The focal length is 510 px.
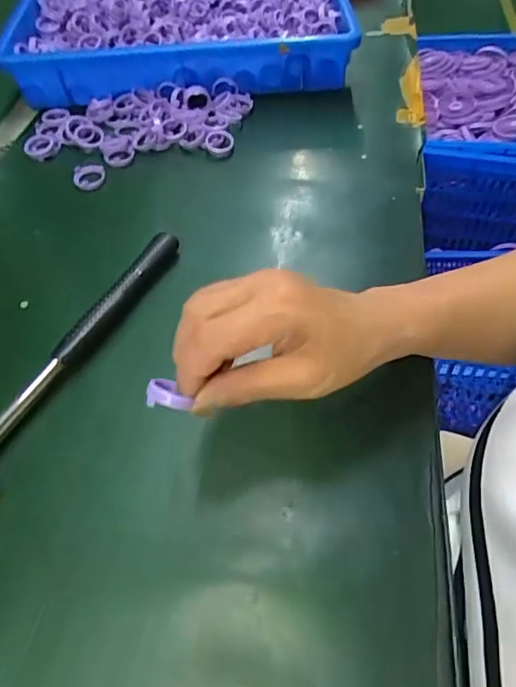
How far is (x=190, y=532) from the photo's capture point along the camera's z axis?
295mm

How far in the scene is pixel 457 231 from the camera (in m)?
1.15

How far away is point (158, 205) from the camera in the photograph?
500 mm

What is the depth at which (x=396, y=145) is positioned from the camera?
48.7 cm

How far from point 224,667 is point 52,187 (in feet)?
1.43

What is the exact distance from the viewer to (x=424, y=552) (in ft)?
0.95

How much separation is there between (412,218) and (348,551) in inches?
10.69

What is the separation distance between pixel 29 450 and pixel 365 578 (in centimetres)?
21.6

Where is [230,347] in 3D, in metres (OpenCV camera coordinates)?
(-0.013, 0.002, 0.243)

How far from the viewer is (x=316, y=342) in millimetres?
252

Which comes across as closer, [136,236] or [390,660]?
[390,660]

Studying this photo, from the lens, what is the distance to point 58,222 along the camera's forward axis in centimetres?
52.6

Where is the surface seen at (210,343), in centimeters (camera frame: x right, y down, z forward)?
(-2.2, 0.0, 24.3)

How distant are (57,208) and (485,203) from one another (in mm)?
930

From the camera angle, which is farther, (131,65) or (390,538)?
(131,65)

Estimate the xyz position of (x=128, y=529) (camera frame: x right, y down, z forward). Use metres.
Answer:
(-0.072, 0.104, 0.296)

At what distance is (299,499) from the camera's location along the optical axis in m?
0.30

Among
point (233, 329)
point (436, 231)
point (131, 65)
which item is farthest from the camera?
point (436, 231)

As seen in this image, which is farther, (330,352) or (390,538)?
(390,538)

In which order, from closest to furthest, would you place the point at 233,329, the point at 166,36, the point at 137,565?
the point at 233,329 → the point at 137,565 → the point at 166,36

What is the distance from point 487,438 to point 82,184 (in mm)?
387

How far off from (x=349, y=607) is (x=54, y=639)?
153 mm

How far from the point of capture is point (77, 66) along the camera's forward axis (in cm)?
48.9
